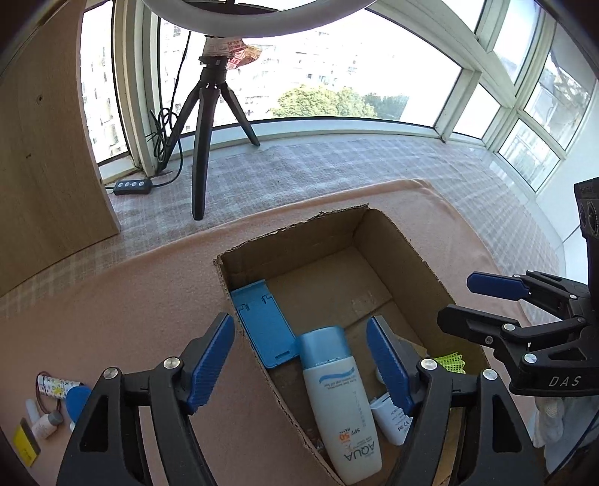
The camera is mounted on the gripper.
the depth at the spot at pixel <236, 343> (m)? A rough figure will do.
It's roughly 0.19 meters from the lens.

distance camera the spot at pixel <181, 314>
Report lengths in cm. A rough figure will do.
It's about 19 centimeters away.

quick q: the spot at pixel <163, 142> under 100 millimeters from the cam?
no

